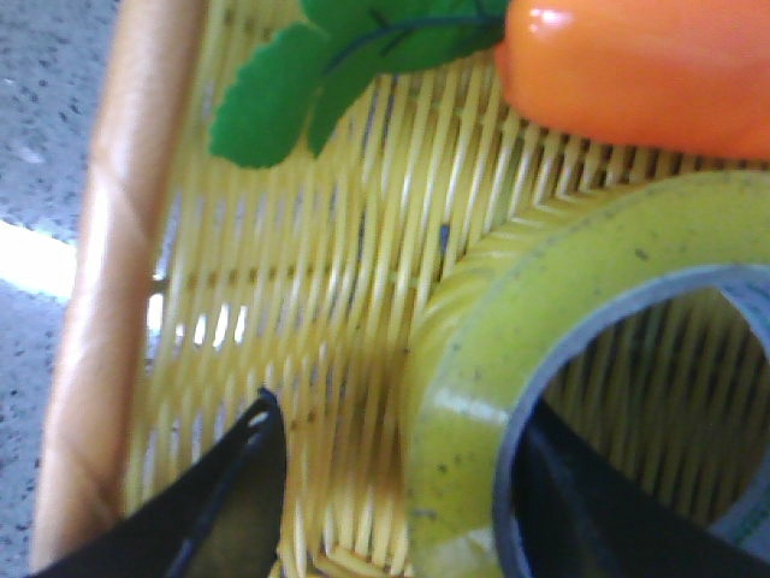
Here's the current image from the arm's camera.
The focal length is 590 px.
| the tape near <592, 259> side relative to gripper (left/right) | right |
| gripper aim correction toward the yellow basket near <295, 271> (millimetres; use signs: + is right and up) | (-22, 26) |
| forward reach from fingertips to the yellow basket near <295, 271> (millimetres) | 26 |
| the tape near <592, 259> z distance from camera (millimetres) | 97 |
